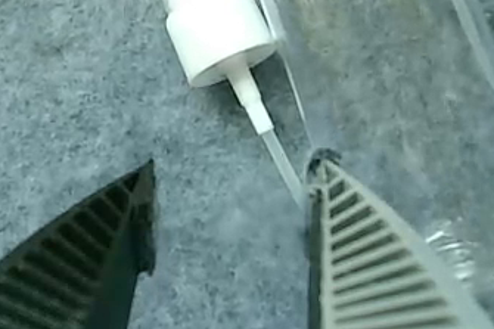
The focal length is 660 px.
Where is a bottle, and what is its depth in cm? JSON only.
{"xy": [391, 67], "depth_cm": 16.0}
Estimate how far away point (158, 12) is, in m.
0.174
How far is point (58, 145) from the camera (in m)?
0.178
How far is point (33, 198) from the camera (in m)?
0.179
